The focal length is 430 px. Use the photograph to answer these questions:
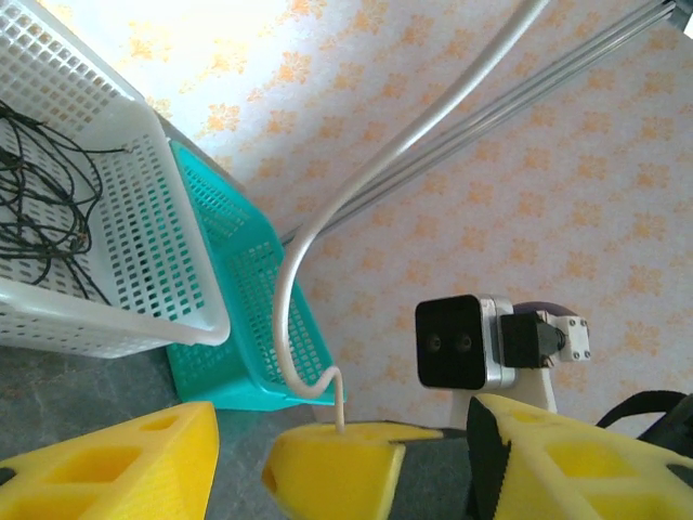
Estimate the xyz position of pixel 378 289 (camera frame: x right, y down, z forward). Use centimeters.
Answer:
(7.3, 5.6, 84.0)

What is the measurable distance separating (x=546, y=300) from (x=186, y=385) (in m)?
0.59

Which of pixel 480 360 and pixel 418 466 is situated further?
pixel 480 360

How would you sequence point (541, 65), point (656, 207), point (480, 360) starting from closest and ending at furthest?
point (480, 360) < point (656, 207) < point (541, 65)

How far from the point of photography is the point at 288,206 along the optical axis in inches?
33.10

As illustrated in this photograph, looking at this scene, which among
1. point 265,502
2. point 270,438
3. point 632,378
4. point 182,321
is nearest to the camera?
point 182,321

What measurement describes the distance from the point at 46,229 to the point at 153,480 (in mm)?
417

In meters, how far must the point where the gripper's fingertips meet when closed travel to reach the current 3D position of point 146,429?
0.04

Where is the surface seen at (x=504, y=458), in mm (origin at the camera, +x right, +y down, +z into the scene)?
(27, 33, 71)

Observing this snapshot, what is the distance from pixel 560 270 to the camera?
739mm

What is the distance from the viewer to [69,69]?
445 mm

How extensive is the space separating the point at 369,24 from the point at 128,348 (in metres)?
0.51

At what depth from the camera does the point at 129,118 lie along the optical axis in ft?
1.66

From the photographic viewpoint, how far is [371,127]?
2.484 ft

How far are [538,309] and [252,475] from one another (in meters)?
0.42

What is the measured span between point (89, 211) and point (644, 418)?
31.65 inches

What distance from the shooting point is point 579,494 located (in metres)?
0.06

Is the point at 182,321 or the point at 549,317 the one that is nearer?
the point at 549,317

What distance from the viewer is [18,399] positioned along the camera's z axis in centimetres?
29.5

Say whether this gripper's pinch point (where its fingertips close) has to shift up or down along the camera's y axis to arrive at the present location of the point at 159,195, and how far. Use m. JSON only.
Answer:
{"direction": "up", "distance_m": 0.107}

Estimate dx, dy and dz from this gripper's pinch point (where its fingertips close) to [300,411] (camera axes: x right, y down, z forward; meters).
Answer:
(-0.068, 0.210, 0.601)

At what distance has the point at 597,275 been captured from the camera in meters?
0.72

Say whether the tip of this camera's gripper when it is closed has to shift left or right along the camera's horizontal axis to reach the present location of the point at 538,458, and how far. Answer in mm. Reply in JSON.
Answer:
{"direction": "right", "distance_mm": 29}

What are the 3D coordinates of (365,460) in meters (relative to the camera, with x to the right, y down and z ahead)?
(0.007, 0.058, 0.123)

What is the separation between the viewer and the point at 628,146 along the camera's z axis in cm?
75.9

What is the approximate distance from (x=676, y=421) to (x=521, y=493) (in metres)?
0.17

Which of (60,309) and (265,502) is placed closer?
(60,309)
